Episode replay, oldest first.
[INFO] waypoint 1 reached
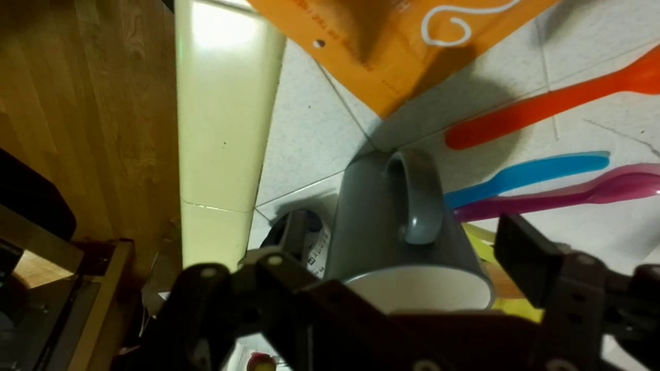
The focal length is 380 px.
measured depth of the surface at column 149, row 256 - 2029 mm.
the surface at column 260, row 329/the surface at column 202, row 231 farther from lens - The surface at column 202, row 231.
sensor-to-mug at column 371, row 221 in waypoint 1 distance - 206 mm.
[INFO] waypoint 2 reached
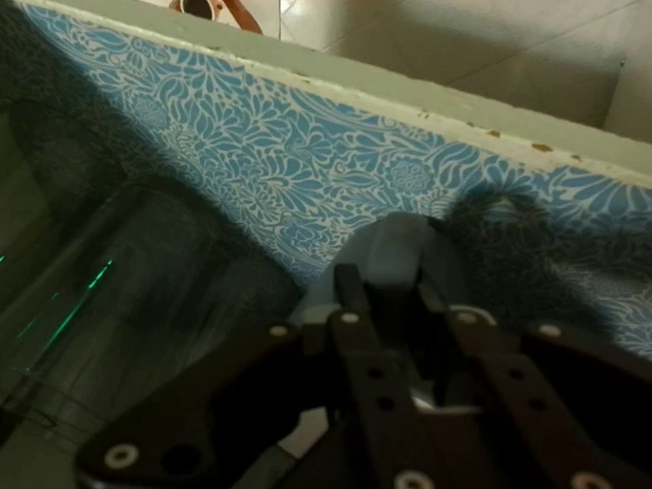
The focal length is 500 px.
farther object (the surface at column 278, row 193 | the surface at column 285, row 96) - The surface at column 278, row 193.
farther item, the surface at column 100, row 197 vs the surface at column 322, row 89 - The surface at column 100, row 197.
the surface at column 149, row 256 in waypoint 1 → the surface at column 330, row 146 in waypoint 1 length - 2067 mm.
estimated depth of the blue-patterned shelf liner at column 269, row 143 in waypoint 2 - 245 mm.
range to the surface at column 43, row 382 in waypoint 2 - 228 mm.
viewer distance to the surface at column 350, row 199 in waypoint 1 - 237 mm.
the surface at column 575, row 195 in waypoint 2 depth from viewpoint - 216 mm.
